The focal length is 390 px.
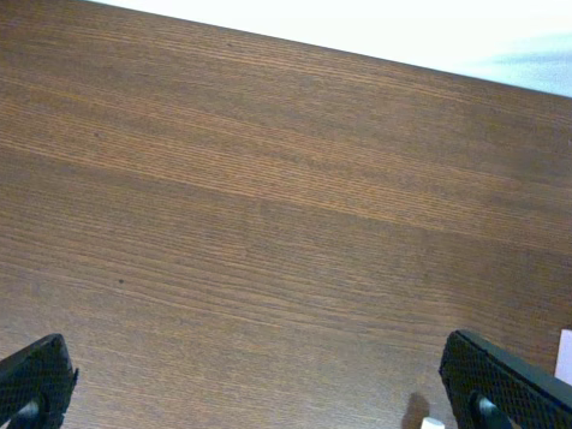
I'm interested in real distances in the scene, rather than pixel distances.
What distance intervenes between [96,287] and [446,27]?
0.355m

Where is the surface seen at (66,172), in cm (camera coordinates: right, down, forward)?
(-19.1, -3.7, 32.7)

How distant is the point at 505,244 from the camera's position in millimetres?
360

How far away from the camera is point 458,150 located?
14.42 inches

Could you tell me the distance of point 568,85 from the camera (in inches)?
14.63

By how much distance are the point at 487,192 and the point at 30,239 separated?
1.327 feet

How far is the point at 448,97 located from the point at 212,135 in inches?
8.73

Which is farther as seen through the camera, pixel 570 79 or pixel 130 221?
pixel 570 79

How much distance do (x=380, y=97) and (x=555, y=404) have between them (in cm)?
33.3

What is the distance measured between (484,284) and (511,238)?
0.049 metres

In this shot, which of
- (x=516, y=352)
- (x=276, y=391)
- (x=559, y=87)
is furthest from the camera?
(x=559, y=87)

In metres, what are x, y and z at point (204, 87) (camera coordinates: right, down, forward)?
(-0.074, -0.115, 0.349)

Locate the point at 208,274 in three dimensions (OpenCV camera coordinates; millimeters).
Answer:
(-67, 51, 330)

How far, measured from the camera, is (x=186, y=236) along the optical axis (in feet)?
1.089

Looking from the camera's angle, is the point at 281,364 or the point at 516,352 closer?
the point at 281,364

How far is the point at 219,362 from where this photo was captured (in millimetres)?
323

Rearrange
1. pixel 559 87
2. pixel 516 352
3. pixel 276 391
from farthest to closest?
pixel 559 87, pixel 516 352, pixel 276 391

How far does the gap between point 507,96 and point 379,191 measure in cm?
15.6

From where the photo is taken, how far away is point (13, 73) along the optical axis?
1.090 ft

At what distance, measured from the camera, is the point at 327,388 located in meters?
0.330

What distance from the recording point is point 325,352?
333 millimetres

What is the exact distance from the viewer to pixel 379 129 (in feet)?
1.184

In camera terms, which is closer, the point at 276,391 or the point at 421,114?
the point at 276,391
